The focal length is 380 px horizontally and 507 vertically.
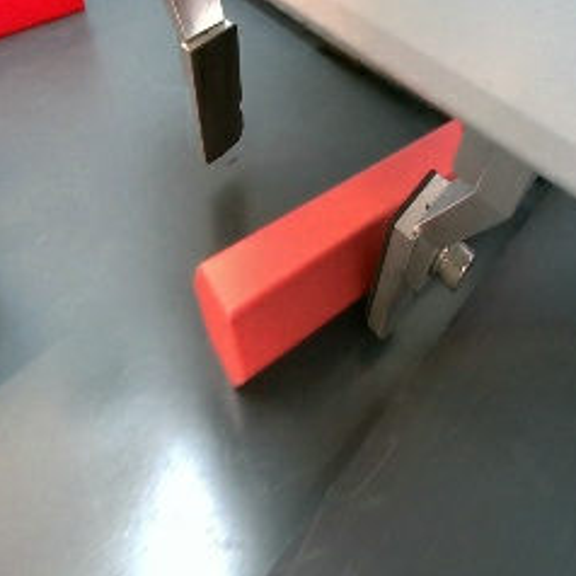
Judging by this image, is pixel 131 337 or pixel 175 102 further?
pixel 175 102

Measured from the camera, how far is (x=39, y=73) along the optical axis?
213 mm

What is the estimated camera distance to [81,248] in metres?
0.151

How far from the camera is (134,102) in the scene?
203 mm

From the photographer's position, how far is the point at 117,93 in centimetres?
20.7

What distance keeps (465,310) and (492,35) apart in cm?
8.2

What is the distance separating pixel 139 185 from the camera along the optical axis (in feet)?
0.561

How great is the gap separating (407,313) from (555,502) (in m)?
0.077

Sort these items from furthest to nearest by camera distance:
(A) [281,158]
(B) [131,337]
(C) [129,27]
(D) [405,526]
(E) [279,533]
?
(C) [129,27] → (A) [281,158] → (B) [131,337] → (E) [279,533] → (D) [405,526]

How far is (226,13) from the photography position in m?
0.262

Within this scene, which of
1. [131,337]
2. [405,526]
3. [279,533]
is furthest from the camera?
[131,337]

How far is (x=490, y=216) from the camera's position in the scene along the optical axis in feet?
0.303

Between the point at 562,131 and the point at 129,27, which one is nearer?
the point at 562,131

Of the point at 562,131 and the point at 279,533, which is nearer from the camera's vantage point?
the point at 562,131

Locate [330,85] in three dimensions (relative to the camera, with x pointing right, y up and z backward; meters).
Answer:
(0.025, 0.089, -0.221)

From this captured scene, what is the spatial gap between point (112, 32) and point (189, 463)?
0.226 m

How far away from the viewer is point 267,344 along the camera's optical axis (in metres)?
0.112

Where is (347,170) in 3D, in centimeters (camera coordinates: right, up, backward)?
(2.9, 4.3, -18.4)

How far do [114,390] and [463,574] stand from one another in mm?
104

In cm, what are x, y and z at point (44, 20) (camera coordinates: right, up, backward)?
(-16.1, 13.3, -24.2)

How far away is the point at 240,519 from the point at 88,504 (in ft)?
0.143

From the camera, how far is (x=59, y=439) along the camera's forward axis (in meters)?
0.113

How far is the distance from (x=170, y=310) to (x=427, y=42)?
0.346 feet
